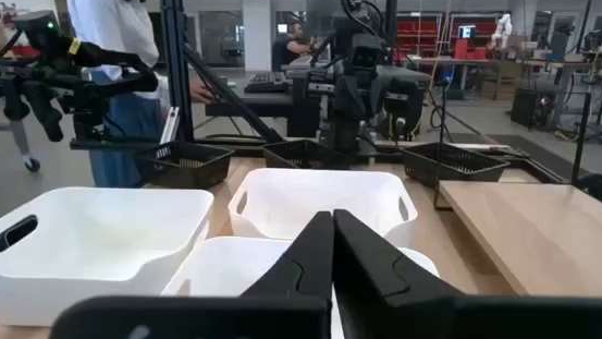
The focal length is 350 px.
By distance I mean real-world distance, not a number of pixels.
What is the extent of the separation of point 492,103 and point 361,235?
176.32 inches

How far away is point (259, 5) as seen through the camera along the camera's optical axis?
3784 mm

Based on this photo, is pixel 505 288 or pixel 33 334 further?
pixel 505 288

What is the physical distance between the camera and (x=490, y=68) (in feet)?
12.561

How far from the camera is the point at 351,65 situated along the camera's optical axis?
1.840 feet

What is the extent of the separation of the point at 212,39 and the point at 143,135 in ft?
10.935

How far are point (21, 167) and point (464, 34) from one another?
4383 millimetres

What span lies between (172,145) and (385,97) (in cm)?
43.0

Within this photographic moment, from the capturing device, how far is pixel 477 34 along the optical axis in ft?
12.217

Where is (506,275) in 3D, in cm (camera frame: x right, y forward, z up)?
(21.0, 36.0, -10.8)

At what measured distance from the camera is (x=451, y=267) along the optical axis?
43.5 cm

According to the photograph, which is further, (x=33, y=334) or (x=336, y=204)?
(x=336, y=204)

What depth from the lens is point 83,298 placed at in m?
0.311

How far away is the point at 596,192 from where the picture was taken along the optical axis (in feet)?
2.026

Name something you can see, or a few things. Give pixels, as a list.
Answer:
- person [108,22]

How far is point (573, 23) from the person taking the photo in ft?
11.889

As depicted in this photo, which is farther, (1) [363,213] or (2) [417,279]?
(1) [363,213]

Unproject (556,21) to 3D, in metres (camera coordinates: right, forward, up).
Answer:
(2.680, 3.655, 1.552)
